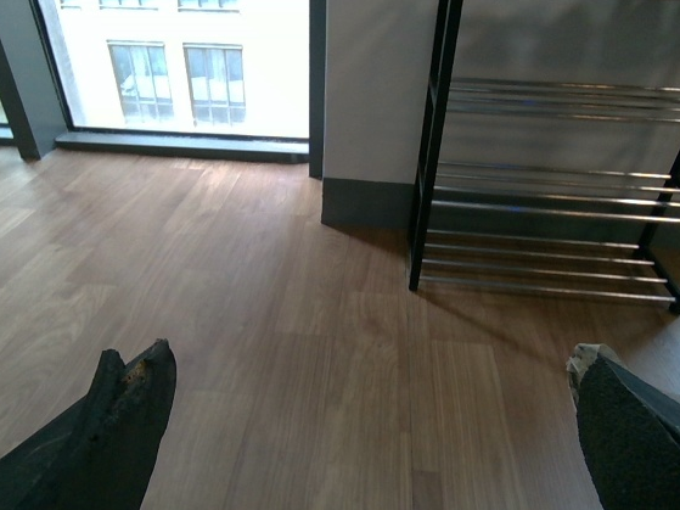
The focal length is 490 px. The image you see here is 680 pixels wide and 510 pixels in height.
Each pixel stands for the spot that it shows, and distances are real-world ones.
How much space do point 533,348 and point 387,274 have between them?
316 mm

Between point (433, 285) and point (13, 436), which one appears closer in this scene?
point (13, 436)

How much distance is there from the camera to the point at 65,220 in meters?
1.177

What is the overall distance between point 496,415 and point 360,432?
20.7 centimetres

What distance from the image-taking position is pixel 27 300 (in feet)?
3.010

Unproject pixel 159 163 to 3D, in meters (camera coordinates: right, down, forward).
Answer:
(-0.561, -0.284, 1.492)

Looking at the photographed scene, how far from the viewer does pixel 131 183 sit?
1.367 m

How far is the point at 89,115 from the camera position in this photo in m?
1.626

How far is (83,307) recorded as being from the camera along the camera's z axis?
90.4cm

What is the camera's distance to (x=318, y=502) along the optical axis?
626 millimetres

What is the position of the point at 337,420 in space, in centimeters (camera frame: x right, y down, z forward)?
(-0.4, 24.6, 72.1)

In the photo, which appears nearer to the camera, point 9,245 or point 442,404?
point 442,404

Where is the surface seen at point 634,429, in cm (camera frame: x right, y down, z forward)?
(4.8, 2.8, 8.0)

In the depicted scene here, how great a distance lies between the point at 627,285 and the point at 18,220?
140.3 centimetres

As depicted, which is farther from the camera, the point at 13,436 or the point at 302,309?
the point at 302,309

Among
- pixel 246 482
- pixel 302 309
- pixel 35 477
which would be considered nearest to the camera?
pixel 35 477

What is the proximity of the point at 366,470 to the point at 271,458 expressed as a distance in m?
0.132

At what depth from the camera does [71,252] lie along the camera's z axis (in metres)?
1.058

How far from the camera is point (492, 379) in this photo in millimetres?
787

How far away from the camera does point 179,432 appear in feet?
2.300

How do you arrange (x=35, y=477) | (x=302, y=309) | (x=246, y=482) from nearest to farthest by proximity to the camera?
1. (x=35, y=477)
2. (x=246, y=482)
3. (x=302, y=309)

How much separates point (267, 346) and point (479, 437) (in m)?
0.368

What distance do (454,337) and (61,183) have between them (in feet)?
3.832
